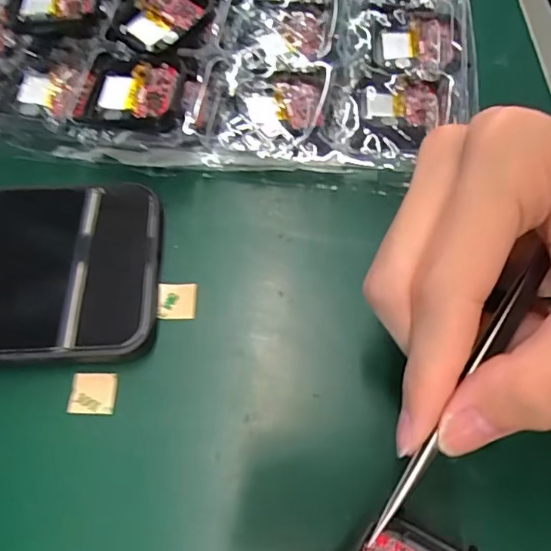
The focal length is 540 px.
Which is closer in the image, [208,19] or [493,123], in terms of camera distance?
[493,123]

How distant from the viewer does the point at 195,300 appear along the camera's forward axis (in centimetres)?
21.8

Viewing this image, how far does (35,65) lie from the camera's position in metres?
0.257

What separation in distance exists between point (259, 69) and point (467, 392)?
0.572 ft

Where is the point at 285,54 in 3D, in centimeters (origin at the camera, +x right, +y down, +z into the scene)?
(0.5, -10.5, 25.7)

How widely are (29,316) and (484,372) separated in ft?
0.535

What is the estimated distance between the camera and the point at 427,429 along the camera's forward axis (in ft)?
0.510

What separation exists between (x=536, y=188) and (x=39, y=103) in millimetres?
218

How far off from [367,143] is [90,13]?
14.4 cm

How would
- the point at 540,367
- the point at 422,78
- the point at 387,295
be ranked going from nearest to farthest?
the point at 540,367 < the point at 387,295 < the point at 422,78

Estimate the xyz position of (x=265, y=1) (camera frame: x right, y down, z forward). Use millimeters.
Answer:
(-5, -140, 275)

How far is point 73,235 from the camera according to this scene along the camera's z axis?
22.4 cm

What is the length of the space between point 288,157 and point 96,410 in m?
0.121

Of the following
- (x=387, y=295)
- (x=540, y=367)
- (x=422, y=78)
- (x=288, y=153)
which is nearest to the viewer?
(x=540, y=367)

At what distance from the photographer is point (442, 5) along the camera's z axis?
10.32 inches

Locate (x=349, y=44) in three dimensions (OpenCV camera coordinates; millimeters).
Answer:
(35, -109, 255)

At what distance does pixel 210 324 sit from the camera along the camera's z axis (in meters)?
0.215

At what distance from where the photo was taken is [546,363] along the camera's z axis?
0.138 meters

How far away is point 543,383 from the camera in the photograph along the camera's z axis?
137mm

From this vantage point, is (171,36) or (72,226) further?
(171,36)

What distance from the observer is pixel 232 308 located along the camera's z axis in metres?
0.217

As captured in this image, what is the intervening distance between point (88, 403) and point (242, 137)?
0.125 m

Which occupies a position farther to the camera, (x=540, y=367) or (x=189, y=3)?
(x=189, y=3)
